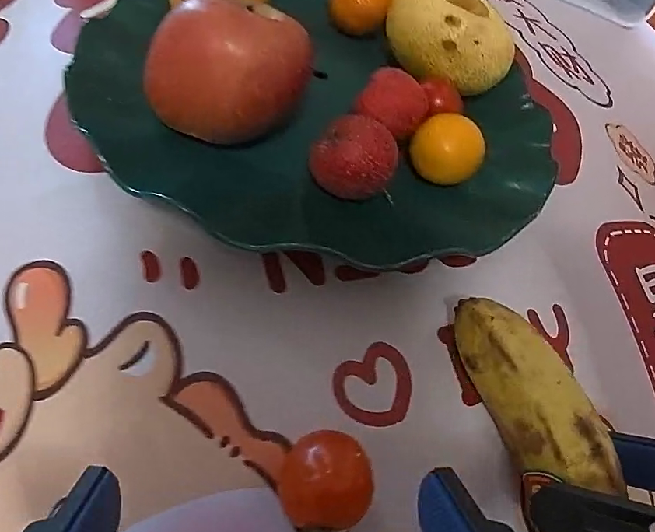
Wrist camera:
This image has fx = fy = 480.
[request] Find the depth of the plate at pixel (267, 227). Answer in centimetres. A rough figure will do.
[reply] 16 centimetres
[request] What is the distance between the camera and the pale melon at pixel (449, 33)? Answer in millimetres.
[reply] 207 millimetres
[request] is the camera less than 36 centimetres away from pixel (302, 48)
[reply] yes
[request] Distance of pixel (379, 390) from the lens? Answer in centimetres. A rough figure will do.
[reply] 16 centimetres
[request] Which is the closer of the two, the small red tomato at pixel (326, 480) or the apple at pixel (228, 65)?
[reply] the small red tomato
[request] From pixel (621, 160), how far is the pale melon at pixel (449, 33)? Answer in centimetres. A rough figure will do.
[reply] 17 centimetres
